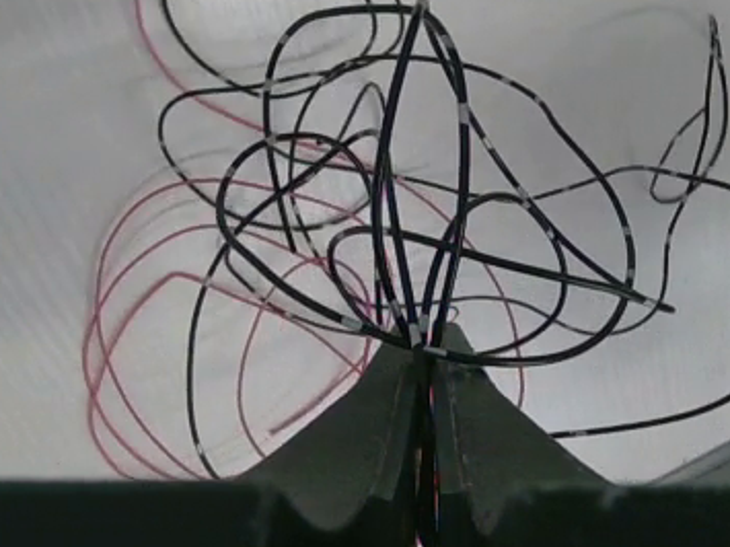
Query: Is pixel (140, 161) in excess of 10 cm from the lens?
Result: yes
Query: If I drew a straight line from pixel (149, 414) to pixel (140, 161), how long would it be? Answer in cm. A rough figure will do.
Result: 9 cm
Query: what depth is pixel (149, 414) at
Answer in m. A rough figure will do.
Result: 0.28 m
